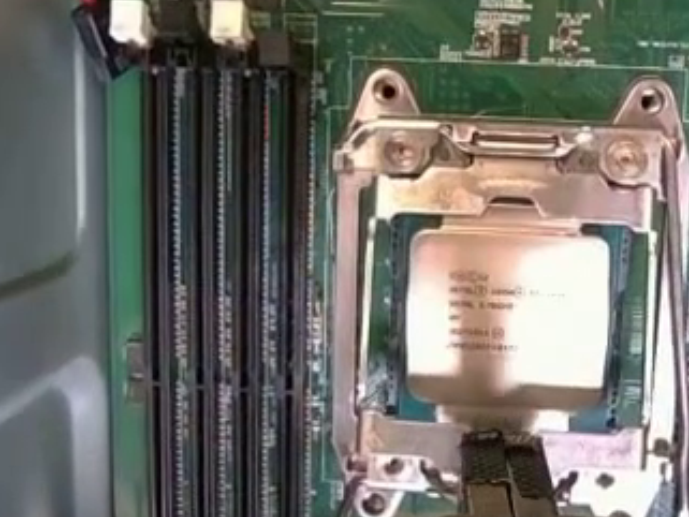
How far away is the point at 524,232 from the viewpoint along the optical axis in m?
0.173

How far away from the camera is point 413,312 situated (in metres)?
0.180

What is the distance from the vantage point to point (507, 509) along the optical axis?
123mm

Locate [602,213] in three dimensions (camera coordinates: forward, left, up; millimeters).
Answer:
(171, -54, 9)

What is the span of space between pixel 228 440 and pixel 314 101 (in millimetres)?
80

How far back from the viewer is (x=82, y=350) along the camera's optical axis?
0.196m

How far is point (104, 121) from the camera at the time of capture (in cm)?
19.1

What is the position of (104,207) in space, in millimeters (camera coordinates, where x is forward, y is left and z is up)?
(195, 53, 12)

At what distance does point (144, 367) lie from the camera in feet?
0.648

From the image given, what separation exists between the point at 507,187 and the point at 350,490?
77 mm

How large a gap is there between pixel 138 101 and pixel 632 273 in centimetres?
11.3

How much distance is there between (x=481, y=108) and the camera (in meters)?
0.178

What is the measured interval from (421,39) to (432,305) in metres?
0.057

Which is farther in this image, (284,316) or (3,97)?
(284,316)

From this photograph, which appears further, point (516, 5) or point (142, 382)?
point (142, 382)

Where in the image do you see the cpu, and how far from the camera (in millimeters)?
[505,316], 177 millimeters

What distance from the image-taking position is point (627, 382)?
179mm
